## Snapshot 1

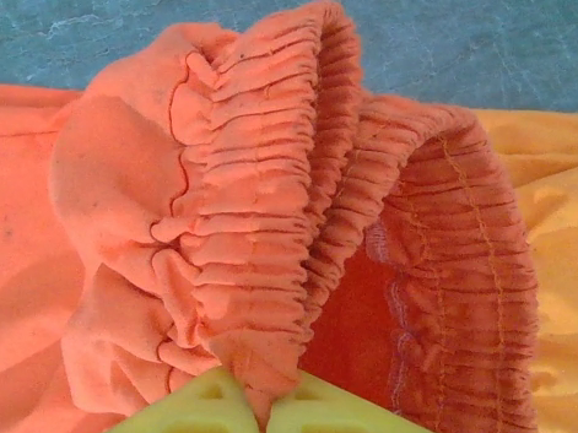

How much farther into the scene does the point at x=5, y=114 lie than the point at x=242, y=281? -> 0.247 m
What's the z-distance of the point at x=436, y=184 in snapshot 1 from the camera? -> 0.125 m
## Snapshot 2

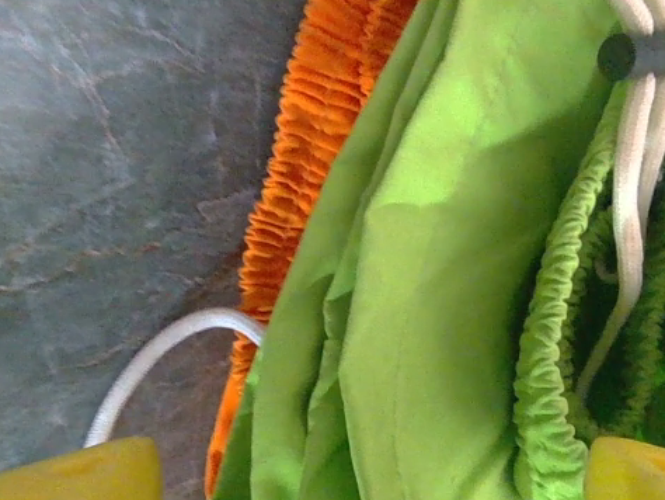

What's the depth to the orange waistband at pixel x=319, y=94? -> 0.155 m
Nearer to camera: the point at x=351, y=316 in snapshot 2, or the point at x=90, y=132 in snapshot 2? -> the point at x=351, y=316 in snapshot 2
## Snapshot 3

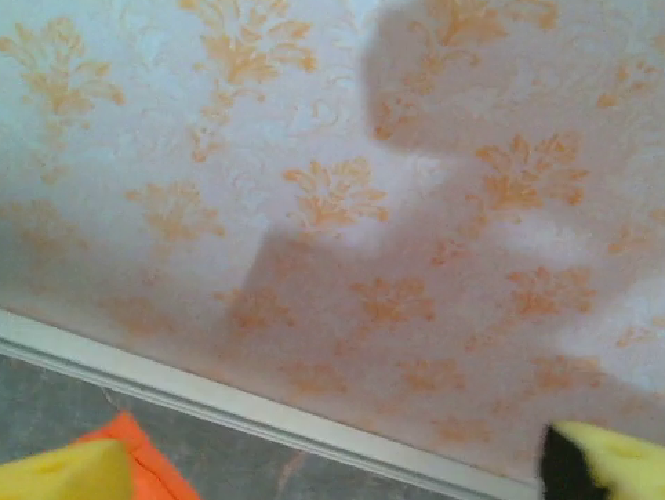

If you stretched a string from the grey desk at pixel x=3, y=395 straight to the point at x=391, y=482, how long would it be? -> 0.302 m
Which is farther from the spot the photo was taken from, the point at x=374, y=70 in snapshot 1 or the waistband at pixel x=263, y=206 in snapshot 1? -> the point at x=374, y=70 in snapshot 1
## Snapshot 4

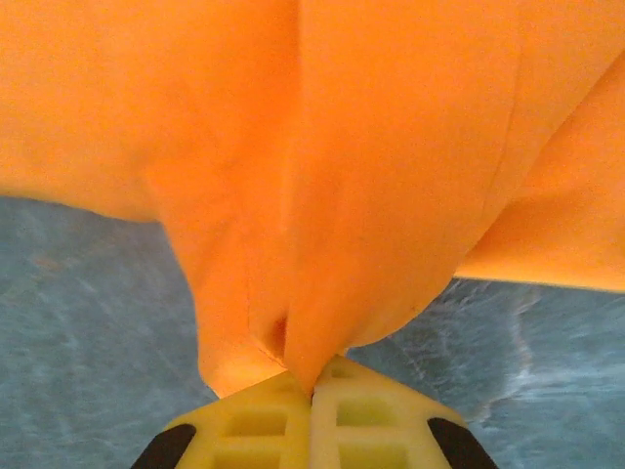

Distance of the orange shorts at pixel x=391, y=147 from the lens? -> 0.093 m
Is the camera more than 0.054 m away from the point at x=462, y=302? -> yes
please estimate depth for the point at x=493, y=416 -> 0.105 m
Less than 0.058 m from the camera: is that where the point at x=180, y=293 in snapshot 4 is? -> no
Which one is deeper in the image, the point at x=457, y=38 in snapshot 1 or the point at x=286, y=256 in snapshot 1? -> the point at x=457, y=38 in snapshot 1
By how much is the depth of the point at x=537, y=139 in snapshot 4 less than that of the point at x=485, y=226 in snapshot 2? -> 0.027 m
